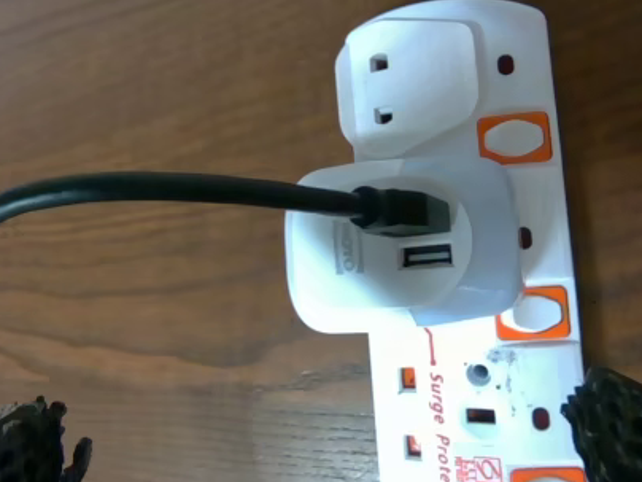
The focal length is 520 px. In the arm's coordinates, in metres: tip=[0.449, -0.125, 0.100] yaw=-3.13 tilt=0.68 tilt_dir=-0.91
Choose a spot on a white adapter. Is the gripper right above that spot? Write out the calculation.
White adapter: pixel (456, 295)
Spot straight below the gripper: (411, 370)
Error right in the image ≈ 0.020 m
Error up in the image ≈ 0.025 m
Image right, in the arm's axes = (cos(yaw), sin(yaw)) = (cos(-3.13), sin(-3.13)) = (-1.000, -0.012)
Image up, in the arm's axes = (-sin(yaw), cos(yaw)) = (0.012, -1.000)
Move = error right × image right + error up × image up = 0.020 × (-1.000, -0.012) + 0.025 × (0.012, -1.000) = (-0.020, -0.025) m
Target = tip + move = (0.449, -0.125) + (-0.020, -0.025) = (0.429, -0.150) m
Distance to move = √((-0.020)² + (-0.025)²) = 0.032 m
Lined up (within 0.02 m)? 0.032 ≥ 0.02, so no
